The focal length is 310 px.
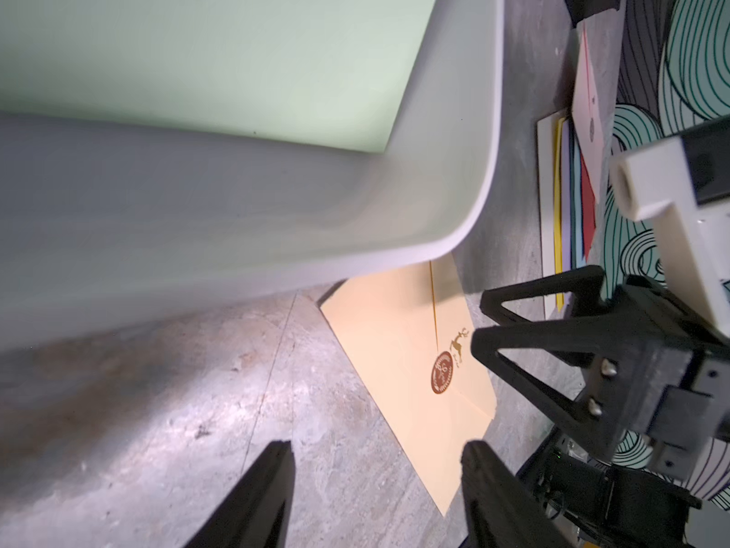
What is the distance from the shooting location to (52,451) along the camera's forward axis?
9.4cm

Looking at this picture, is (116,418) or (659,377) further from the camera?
(659,377)

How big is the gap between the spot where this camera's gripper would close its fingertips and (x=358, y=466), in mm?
103

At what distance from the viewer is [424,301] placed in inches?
8.21

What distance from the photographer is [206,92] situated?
0.101 m

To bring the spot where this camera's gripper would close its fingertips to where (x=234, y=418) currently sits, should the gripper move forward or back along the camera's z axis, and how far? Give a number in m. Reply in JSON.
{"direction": "forward", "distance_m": 0.035}

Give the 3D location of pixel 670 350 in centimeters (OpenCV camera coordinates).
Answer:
(13.1, 3.0, 12.5)

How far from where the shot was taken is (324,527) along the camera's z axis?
16.8 cm

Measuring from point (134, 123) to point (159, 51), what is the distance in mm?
21

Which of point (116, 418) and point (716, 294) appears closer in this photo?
point (116, 418)

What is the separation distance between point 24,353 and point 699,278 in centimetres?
25.7

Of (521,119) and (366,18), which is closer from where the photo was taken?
(366,18)

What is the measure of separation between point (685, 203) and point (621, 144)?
1.933 feet

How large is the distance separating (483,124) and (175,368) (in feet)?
0.467

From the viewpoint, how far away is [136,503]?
0.359 feet

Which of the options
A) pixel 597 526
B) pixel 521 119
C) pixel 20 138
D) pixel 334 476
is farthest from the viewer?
pixel 597 526

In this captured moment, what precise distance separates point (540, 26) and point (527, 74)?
51 mm

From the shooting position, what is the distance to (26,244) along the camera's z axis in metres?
0.086

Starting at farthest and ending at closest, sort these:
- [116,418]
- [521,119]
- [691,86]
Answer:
[691,86], [521,119], [116,418]

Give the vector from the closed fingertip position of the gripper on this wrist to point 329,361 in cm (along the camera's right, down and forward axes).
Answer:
(-2.2, -0.9, 6.6)

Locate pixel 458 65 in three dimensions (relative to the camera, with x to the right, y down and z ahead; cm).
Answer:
(3.7, -7.7, 12.1)

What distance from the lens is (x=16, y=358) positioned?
0.289ft

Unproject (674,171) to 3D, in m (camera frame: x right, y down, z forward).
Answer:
(0.143, -0.044, 0.137)

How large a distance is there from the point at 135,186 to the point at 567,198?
0.431 meters

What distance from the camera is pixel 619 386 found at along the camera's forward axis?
0.453 ft

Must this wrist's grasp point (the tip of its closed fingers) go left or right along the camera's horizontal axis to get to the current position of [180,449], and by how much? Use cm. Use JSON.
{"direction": "left", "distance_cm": 7.3}

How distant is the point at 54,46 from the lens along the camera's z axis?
80 millimetres
